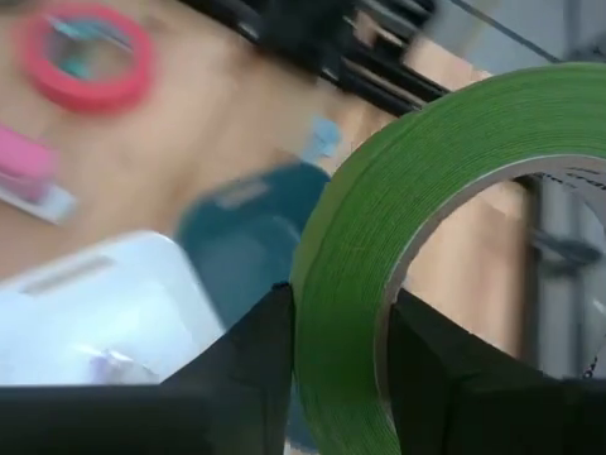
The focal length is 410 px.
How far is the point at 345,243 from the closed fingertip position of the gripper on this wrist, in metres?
0.025

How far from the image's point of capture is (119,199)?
0.365 meters

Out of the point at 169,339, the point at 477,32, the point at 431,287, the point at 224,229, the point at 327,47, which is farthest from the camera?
the point at 477,32

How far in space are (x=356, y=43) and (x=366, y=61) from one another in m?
0.026

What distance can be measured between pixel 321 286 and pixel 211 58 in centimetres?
44.4

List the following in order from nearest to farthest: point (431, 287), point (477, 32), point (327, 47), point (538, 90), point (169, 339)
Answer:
point (538, 90) < point (169, 339) < point (431, 287) < point (327, 47) < point (477, 32)

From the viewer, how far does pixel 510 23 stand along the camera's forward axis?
2.483m

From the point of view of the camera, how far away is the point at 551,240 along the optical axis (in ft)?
1.617

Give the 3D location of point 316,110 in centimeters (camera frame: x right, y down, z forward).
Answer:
(1.6, -13.9, 48.8)

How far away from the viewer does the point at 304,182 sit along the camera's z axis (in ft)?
1.184

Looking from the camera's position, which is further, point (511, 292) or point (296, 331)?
point (511, 292)

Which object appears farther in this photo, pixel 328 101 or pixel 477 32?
pixel 477 32

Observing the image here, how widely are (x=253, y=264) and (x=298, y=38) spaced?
27.9 cm

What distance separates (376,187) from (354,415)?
2.09 inches

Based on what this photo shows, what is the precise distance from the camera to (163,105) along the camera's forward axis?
1.381 feet

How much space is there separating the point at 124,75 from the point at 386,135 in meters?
0.378

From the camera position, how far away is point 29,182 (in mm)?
292

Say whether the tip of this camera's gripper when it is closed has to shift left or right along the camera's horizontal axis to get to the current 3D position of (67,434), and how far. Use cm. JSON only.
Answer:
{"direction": "left", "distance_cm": 2.9}

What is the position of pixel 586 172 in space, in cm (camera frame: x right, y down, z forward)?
(6.7, -1.3, 9.7)

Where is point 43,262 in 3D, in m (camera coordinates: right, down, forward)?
(-0.209, 0.028, 0.323)

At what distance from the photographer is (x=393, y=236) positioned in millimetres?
90

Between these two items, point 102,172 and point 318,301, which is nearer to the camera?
point 318,301

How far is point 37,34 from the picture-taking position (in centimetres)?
37.8

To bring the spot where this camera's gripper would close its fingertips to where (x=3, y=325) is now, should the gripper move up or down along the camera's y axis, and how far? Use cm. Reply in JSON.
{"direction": "down", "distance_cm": 4.7}

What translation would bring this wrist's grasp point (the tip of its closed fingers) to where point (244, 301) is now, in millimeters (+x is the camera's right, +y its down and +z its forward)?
(-61, 46, 252)

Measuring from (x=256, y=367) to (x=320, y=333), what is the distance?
32 mm

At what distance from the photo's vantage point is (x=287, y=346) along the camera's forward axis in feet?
0.267
